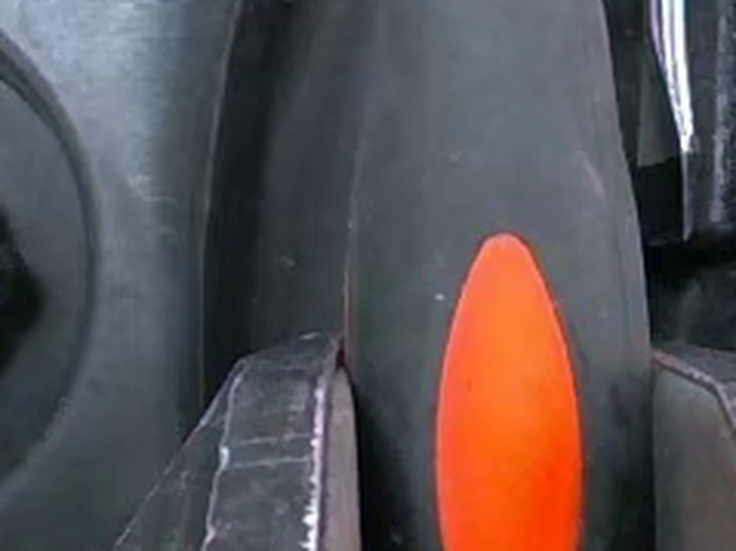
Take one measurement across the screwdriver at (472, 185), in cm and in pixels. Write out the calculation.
Real size ≈ 2.0 cm
Endpoints: (356, 187), (630, 183)
Apparent size = √((630 - 356)² + (187 - 183)²) = 274 px
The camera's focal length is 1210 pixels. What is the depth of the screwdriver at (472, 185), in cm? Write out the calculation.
Distance from the camera = focal length · real size / apparent size = 1210 · 2.0 / 274 = 8.8 cm
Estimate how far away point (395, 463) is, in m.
0.085
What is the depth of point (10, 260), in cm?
11.7
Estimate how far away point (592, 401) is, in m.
0.085
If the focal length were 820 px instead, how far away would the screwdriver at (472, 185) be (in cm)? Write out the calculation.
Distance from the camera = focal length · real size / apparent size = 820 · 2.0 / 274 = 6.0 cm
